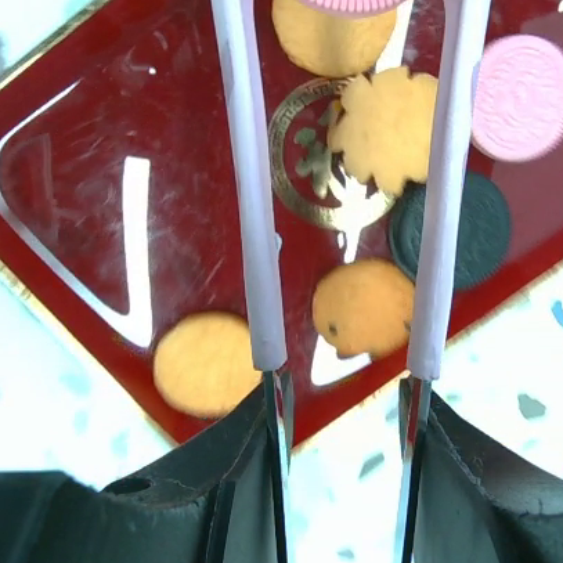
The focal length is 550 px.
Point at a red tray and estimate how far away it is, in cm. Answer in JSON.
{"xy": [114, 105], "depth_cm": 19.0}
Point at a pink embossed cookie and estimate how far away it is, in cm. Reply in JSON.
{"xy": [529, 87], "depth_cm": 20.0}
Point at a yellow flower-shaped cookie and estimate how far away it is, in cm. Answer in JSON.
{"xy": [382, 133], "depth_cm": 19.2}
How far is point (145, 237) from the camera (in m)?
0.205
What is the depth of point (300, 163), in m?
0.203
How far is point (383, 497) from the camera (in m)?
0.258
